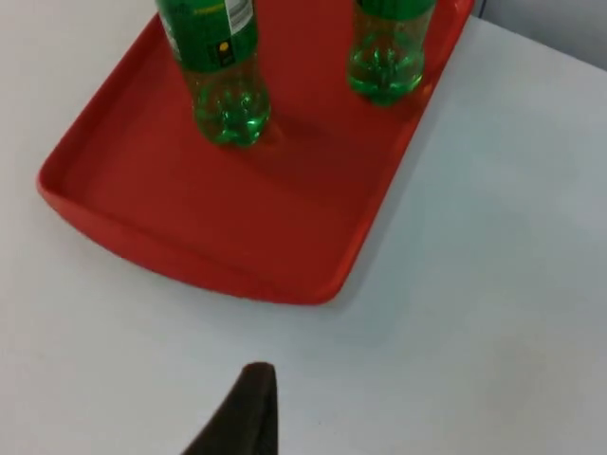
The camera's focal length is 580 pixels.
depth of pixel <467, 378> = 38.6 cm
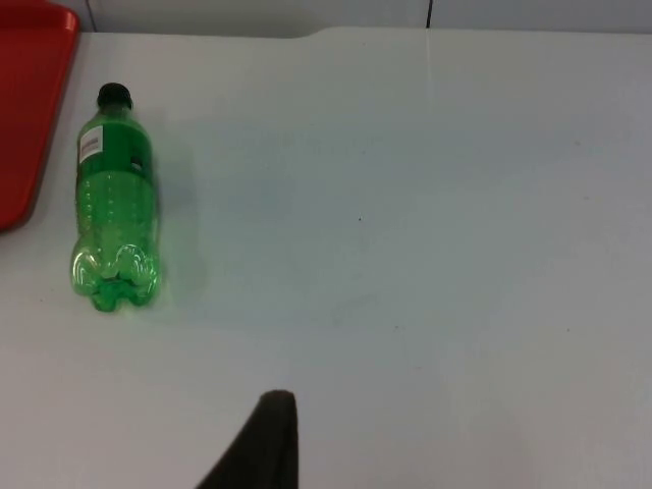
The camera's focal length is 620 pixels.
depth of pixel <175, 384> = 43.1 cm
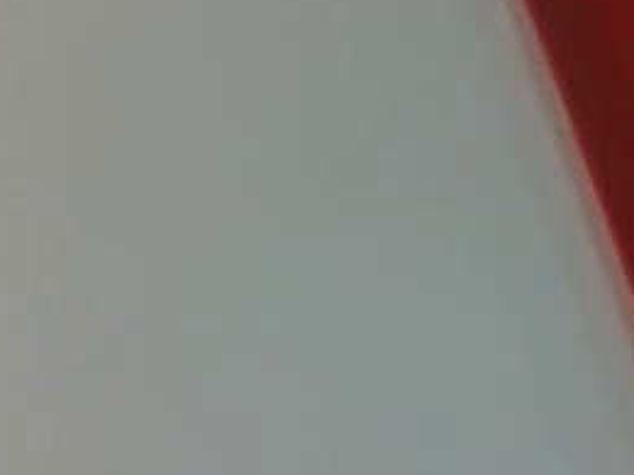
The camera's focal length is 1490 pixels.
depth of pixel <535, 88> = 65.1 cm
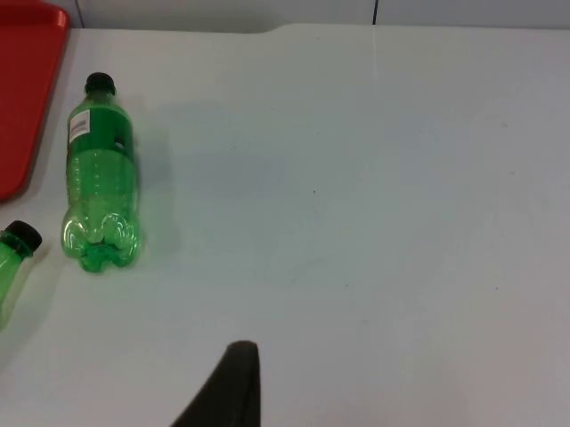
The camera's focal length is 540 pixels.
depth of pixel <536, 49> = 68.9 cm
